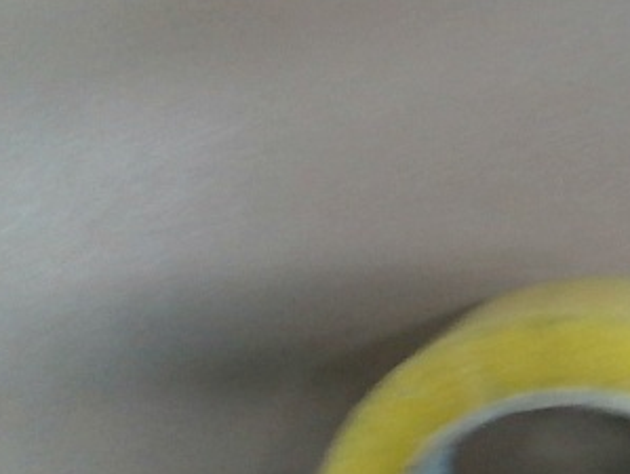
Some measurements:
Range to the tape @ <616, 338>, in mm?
142 millimeters
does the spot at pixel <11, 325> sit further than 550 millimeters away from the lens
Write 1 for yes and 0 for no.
0
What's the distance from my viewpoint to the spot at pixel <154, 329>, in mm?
232 millimeters
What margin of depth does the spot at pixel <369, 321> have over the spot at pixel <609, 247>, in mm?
28 millimeters
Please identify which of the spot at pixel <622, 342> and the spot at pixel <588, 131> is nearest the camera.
The spot at pixel <622, 342>
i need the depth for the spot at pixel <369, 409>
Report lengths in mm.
166 millimeters
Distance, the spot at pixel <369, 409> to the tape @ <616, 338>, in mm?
52 millimeters
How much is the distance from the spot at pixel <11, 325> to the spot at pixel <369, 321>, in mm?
109 millimeters
